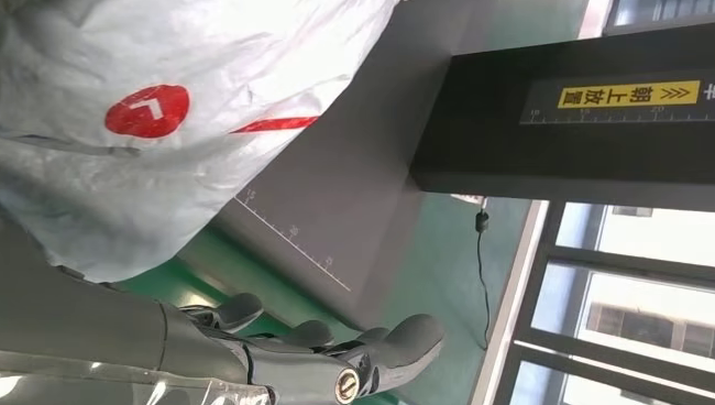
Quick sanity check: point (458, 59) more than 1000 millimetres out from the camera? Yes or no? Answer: No
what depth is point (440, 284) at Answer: It's roughly 567 millimetres from the lens.
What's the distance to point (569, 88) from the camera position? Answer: The camera is 417 millimetres from point (569, 88).
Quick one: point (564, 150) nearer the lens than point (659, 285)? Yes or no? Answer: Yes
